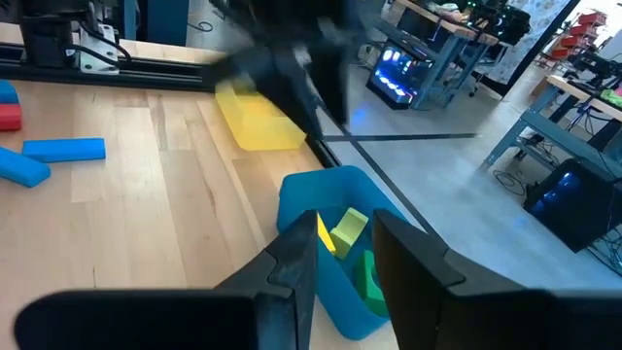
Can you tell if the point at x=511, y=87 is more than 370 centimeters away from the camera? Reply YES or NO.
YES
